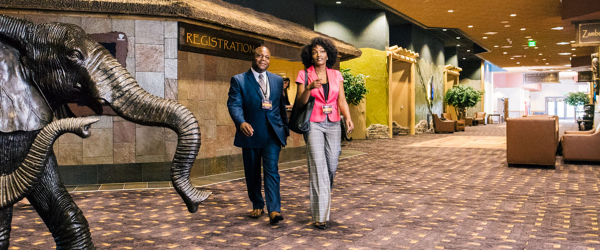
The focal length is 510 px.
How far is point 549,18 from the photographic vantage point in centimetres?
1607

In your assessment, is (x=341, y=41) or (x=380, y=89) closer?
(x=341, y=41)

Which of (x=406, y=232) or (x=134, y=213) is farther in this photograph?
(x=134, y=213)

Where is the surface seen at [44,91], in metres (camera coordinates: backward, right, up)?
(-2.29, -1.16, 0.15)

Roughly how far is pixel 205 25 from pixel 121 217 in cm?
356

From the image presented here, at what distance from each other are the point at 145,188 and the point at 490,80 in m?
39.6

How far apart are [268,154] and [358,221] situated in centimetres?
93

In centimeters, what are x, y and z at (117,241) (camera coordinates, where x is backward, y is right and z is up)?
(-352, -127, -81)

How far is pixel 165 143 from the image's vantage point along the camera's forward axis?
22.6ft

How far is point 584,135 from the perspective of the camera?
8.95 metres

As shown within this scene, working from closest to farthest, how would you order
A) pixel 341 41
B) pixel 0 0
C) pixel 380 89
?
pixel 0 0 < pixel 341 41 < pixel 380 89

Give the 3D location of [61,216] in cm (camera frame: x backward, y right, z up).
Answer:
(-253, -120, -46)

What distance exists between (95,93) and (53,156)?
1.90 ft

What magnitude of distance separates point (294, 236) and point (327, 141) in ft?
2.60

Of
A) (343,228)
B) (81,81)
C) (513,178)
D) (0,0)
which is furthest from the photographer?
(513,178)

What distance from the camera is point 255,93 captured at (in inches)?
167

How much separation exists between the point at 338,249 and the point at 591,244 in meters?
1.69

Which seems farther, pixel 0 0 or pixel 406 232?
pixel 0 0

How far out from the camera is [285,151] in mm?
9463

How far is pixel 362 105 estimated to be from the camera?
16088 mm

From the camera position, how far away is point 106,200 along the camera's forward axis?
5.28m

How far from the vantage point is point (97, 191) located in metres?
5.85

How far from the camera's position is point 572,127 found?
26.1 m
